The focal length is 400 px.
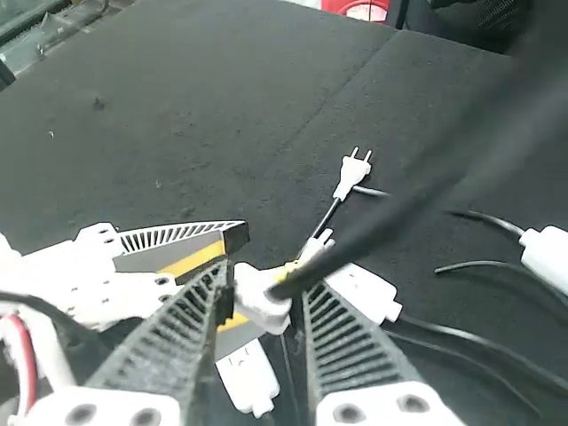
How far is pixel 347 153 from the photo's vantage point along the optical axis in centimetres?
34.8

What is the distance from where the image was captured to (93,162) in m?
0.390

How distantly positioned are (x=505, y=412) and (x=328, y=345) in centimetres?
19.8

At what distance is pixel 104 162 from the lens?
38.8cm

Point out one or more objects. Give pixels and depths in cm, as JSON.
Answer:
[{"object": "white plug", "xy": [256, 306], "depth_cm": 12.1}]

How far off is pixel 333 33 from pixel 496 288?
12.03 inches

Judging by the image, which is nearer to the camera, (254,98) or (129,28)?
(254,98)

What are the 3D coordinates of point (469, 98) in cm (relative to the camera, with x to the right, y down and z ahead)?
(15.8, -10.3, 36.0)

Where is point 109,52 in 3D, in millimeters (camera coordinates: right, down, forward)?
(-217, -189, 473)

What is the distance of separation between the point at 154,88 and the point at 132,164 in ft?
0.330

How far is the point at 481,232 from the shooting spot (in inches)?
11.34

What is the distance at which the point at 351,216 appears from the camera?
1.042 ft

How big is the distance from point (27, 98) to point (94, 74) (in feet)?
0.264

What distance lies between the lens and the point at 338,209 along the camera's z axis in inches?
12.74

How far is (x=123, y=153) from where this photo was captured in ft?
1.274

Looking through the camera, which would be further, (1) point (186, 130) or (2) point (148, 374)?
(1) point (186, 130)

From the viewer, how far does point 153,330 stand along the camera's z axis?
0.313ft

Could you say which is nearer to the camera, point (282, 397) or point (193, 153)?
point (282, 397)
